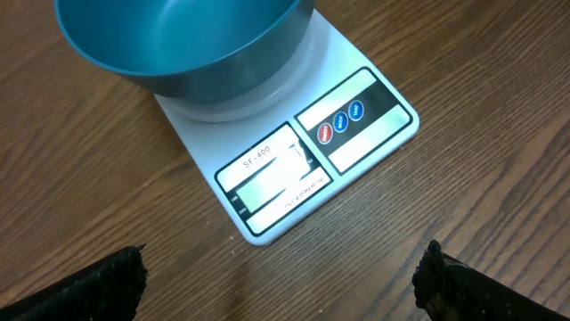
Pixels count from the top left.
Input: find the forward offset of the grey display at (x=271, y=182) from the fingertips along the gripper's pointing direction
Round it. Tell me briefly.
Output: Around 11 centimetres to go.
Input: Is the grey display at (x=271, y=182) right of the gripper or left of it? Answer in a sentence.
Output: It's left for the grey display at (x=271, y=182).
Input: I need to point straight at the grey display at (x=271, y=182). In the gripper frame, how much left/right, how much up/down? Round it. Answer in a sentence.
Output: Shift 1 centimetre left and 3 centimetres down.
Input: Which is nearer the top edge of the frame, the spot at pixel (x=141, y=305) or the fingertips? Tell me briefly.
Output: The fingertips are nearer the top of the frame than the spot at pixel (x=141, y=305).
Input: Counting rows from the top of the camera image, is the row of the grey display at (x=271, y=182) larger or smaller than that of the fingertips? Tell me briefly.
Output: The row number is smaller for the grey display at (x=271, y=182).
